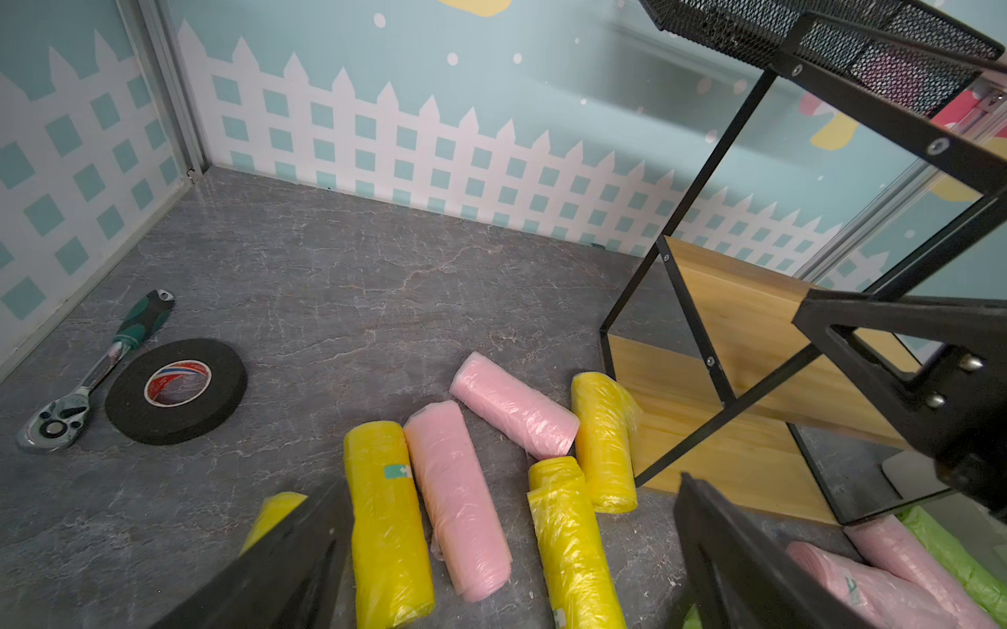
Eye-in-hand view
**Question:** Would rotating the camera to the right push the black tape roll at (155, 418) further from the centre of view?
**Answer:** yes

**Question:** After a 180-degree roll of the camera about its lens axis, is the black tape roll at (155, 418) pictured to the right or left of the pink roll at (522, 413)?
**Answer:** right

